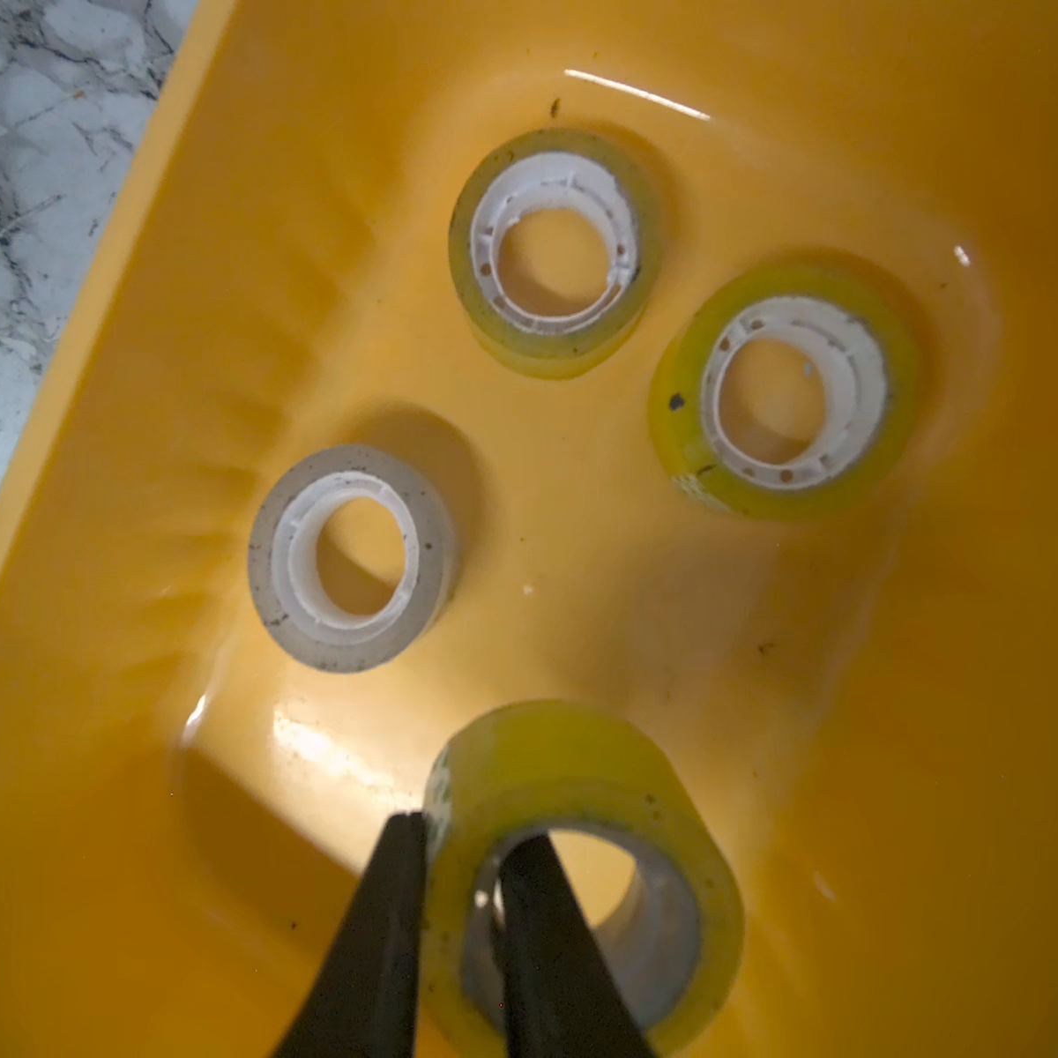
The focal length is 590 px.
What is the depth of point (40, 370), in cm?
16.7
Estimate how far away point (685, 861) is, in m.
0.079
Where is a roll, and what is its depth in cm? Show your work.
Position in the image: (557, 167)
Edges: (453, 214), (649, 288)
Size in the image = sqrt((649 - 453)^2 + (288 - 214)^2) = 210 px
True size ≈ 4.4 cm
Depth = focal length * true size / size in the image = 590 * 4.4 / 210 = 12.4 cm
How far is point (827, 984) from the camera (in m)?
0.112
